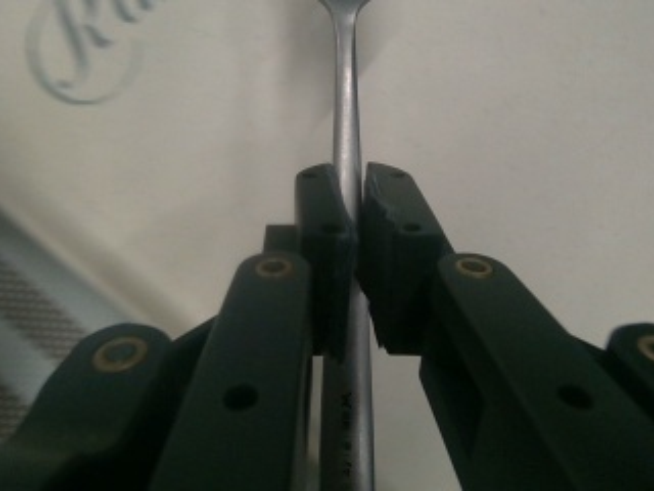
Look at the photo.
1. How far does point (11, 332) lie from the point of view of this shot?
11.6 cm from the camera.
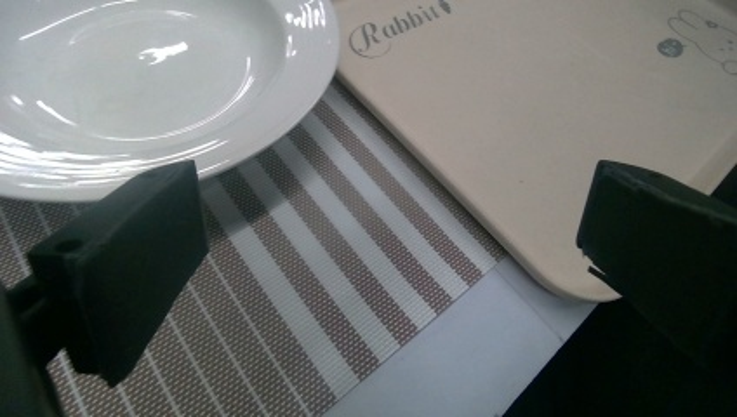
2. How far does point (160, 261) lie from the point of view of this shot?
7.0 cm from the camera.
